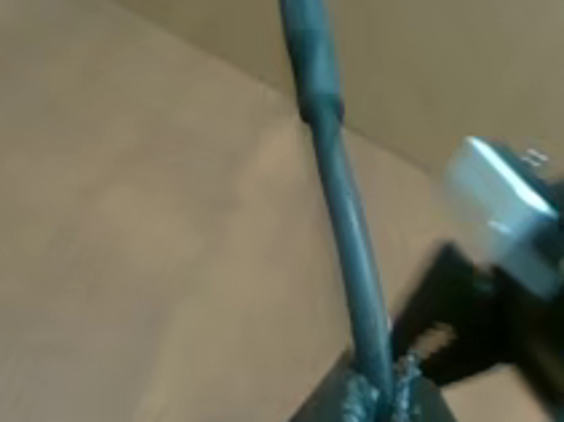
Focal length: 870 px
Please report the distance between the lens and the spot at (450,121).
around 1034 mm

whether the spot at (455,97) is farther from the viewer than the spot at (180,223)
yes

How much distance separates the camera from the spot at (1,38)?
around 876 mm

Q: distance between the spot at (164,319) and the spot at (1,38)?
around 363 mm

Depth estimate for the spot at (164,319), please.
around 691 mm

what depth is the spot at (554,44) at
around 961 mm

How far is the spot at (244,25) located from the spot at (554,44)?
around 364 mm

